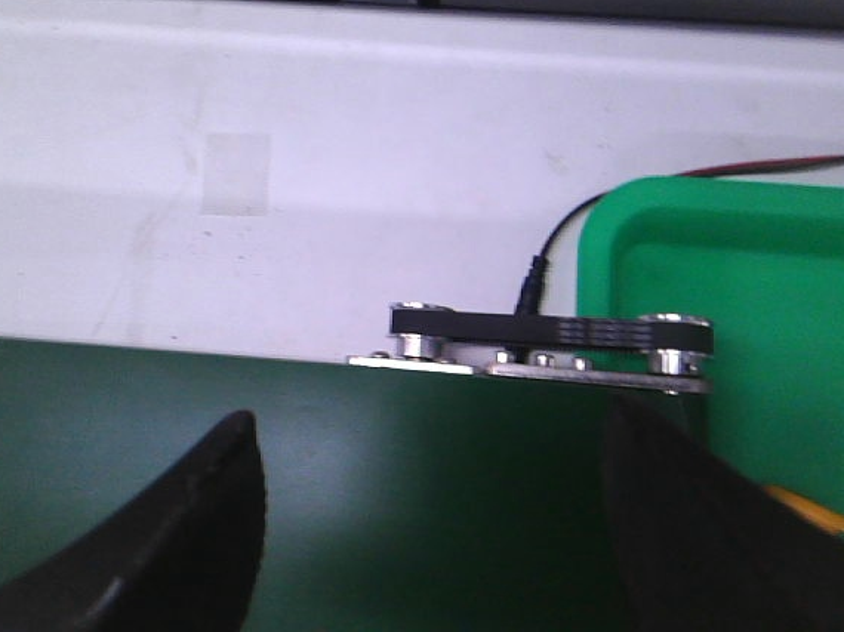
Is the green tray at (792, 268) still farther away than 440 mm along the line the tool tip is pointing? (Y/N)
N
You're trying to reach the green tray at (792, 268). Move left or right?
Right, as far as I can tell.
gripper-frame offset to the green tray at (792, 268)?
It's 156 mm right, 45 mm down and 202 mm forward in the gripper's frame.
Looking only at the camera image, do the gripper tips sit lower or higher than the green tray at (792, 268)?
The gripper tips are lower in the camera image.
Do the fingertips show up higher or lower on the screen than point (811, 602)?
In the photo, the fingertips appear higher than point (811, 602).
